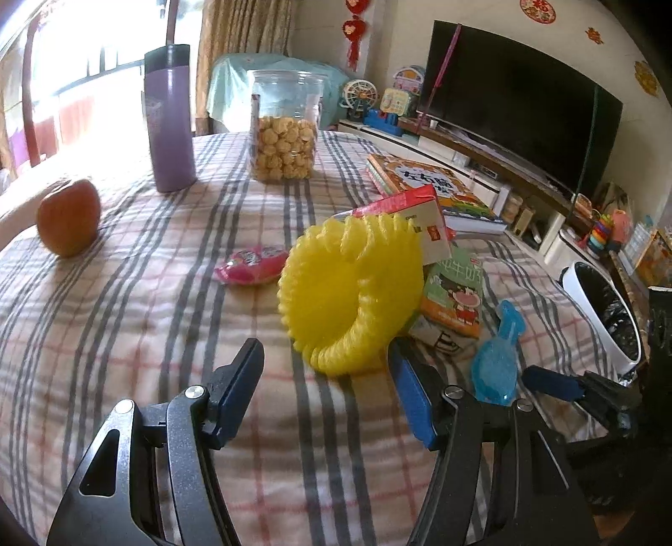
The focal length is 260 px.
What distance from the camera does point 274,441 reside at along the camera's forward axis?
0.369 ft

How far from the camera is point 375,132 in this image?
1.45 m

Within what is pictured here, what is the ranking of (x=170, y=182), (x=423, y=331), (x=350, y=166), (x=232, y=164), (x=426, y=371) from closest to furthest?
(x=426, y=371)
(x=423, y=331)
(x=170, y=182)
(x=232, y=164)
(x=350, y=166)

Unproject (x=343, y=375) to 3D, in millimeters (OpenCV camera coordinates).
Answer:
(12, 57, 143)

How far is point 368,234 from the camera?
0.10 metres

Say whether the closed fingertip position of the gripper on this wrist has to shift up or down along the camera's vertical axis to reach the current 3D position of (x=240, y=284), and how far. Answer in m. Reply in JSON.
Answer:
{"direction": "up", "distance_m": 0.029}

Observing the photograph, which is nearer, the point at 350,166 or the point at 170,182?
the point at 170,182

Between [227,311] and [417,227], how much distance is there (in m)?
0.14

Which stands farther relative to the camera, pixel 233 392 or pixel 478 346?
pixel 478 346

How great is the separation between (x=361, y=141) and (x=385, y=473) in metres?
0.57

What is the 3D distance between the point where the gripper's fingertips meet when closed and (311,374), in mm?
25

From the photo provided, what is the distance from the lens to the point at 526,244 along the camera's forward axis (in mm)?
1088

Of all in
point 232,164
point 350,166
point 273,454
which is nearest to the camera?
point 273,454

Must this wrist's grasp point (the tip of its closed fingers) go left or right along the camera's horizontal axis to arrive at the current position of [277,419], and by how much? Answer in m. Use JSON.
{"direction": "left", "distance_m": 0.023}

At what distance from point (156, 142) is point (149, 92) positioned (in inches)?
2.69

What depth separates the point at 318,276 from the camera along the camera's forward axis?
0.375ft

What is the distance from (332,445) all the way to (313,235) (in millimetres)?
107

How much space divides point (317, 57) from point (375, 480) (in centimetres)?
261.6

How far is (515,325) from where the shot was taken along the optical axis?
0.565 ft

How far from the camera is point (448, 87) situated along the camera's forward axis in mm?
1105

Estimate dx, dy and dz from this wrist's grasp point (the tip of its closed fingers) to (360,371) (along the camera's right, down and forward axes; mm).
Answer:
(22, 21, 15)

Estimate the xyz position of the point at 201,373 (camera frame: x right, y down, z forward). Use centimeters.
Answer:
(-6.8, 5.4, 12.7)

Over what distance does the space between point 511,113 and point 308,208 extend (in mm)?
1476

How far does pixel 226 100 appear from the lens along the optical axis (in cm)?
155.6

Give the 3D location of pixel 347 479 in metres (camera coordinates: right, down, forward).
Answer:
(0.013, 0.106, 0.104)

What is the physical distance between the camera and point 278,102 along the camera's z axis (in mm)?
257

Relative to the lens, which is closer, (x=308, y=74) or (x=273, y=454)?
(x=273, y=454)
